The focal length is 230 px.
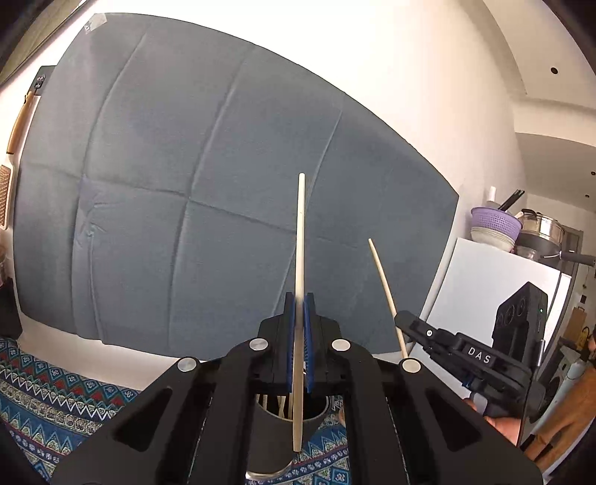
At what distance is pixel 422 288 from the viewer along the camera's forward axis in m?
0.695

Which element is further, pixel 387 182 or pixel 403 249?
pixel 403 249

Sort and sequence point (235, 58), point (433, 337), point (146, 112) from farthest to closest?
point (235, 58)
point (146, 112)
point (433, 337)

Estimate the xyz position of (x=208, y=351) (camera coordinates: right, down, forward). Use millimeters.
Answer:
(-179, 219, 403)

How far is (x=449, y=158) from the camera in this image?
607mm

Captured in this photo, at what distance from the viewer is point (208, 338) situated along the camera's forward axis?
0.395 meters

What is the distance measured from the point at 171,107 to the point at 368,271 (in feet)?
1.731

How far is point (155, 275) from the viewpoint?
0.324 meters

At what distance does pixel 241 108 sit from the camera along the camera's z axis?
32.2 cm

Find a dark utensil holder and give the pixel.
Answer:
[286, 414]

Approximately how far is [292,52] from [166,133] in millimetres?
272

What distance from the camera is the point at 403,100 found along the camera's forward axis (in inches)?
18.16

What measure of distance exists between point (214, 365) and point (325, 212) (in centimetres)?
39.2

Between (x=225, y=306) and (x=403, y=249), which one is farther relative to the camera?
(x=403, y=249)

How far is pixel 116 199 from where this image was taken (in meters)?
0.269

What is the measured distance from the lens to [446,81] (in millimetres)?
526

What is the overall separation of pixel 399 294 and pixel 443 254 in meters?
0.267

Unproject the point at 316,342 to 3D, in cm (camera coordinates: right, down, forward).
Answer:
(0.8, 3.8, 8.2)
